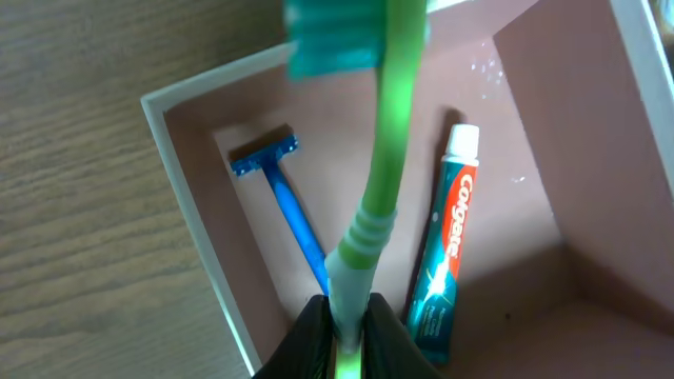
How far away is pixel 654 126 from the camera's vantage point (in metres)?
0.141

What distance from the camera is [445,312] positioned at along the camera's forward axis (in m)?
0.210

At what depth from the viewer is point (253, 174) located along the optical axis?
0.203m

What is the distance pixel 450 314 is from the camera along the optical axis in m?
0.212

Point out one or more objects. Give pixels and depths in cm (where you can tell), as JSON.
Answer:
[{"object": "blue razor", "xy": [280, 200], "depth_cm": 19.7}, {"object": "toothpaste tube", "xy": [448, 242], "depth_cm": 20.1}, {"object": "green toothbrush", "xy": [384, 158]}]

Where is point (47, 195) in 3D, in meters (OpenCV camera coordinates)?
(-0.169, 0.003, 0.195)

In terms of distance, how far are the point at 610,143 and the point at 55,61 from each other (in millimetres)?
300

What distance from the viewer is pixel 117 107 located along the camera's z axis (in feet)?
0.650

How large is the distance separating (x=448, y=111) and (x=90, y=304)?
245 mm

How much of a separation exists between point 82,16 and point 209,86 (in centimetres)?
14.3

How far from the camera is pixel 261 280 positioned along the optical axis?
17.7 cm

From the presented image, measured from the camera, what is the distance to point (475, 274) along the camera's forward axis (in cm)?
22.1

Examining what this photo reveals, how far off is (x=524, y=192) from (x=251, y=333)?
0.623ft

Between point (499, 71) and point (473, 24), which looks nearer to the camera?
point (473, 24)

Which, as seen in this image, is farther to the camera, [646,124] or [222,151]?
[222,151]

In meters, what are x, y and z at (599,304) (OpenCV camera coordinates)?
(0.163, 0.072, 0.213)

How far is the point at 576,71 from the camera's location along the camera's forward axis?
166 millimetres

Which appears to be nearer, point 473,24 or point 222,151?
point 473,24
